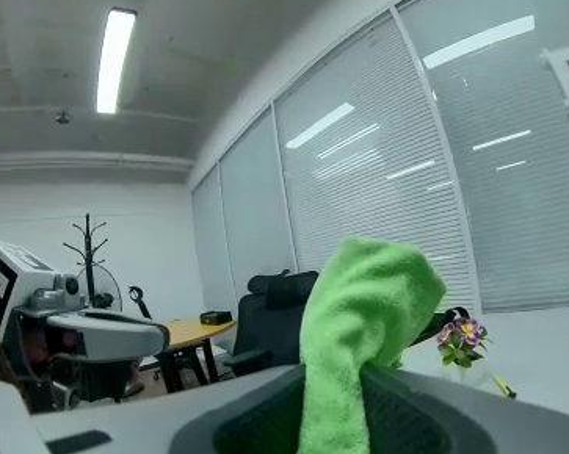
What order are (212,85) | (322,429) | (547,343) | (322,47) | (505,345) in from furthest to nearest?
1. (212,85)
2. (322,47)
3. (505,345)
4. (547,343)
5. (322,429)

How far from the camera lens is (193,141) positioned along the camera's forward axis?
11.393 ft

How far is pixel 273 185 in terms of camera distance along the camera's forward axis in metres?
1.826

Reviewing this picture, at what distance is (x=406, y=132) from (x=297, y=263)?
106.2 centimetres

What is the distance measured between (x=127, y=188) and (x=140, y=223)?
0.530 meters

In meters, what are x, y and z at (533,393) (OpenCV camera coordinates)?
(0.437, 0.301, 0.213)

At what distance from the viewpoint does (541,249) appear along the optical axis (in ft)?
1.746

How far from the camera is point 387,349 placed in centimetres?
9.9

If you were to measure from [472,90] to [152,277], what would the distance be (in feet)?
12.094

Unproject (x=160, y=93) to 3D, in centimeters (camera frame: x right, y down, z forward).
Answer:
(-170.4, -178.6, 293.6)

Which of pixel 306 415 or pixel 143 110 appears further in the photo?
pixel 143 110

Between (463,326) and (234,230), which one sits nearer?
(463,326)

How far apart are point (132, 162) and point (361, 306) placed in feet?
11.468

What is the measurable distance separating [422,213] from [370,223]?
0.278m

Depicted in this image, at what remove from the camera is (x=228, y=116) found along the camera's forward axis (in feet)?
8.250

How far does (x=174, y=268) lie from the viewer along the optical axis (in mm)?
3259

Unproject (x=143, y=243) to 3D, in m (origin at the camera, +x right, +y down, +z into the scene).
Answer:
(-1.943, 0.192, 3.137)

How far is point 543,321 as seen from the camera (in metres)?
0.421

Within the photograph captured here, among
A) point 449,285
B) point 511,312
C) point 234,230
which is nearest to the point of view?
point 511,312

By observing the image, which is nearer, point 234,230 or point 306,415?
point 306,415

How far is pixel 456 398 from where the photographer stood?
0.165 feet

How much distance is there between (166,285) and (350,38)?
3368 mm

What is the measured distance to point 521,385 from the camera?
25.0 centimetres
